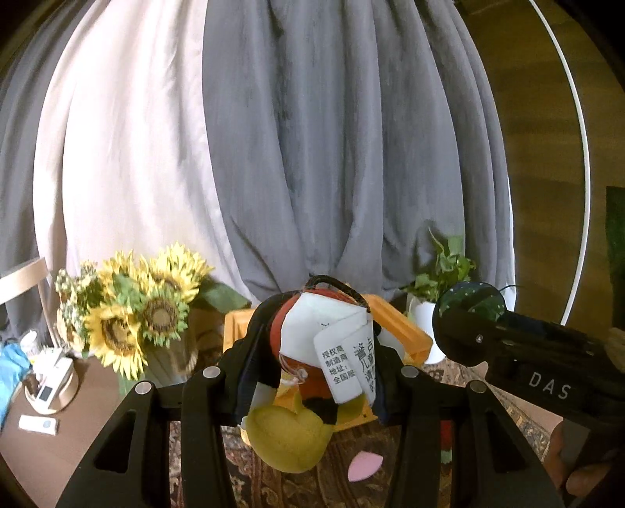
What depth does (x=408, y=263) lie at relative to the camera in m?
0.56

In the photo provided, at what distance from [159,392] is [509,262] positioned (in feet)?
2.27

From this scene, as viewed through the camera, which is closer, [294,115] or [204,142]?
[294,115]

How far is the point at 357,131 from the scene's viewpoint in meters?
0.39

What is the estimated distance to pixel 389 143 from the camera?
0.48 metres

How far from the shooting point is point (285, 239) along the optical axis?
0.45 meters

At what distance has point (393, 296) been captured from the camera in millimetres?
623

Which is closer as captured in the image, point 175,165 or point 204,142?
point 175,165

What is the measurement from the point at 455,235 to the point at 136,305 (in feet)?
1.94

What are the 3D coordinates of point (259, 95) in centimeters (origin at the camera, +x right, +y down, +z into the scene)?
(-8.7, -29.2, 33.0)

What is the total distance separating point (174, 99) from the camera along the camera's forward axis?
315 mm

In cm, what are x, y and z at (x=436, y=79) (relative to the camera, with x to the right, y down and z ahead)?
(27.6, -40.7, 35.0)

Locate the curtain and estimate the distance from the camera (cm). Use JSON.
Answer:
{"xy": [332, 156], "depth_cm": 45.7}

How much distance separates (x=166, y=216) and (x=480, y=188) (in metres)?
0.64

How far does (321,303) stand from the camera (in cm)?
8.7

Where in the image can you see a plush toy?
[305,367]

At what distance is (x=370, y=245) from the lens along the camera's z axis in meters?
0.47

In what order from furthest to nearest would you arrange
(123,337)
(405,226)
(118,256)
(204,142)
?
(405,226) → (204,142) → (118,256) → (123,337)

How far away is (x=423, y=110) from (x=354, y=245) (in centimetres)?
33.4
